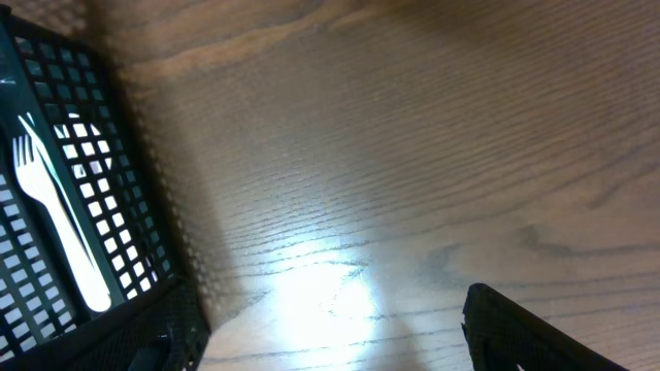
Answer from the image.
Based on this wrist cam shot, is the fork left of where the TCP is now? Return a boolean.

True

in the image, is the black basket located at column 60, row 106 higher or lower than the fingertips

Higher.

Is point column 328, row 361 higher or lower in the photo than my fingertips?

Lower.

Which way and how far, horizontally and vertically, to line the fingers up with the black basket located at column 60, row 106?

0.158 m left and 0.032 m up.

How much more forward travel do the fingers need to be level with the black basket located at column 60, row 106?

Approx. 0.124 m.

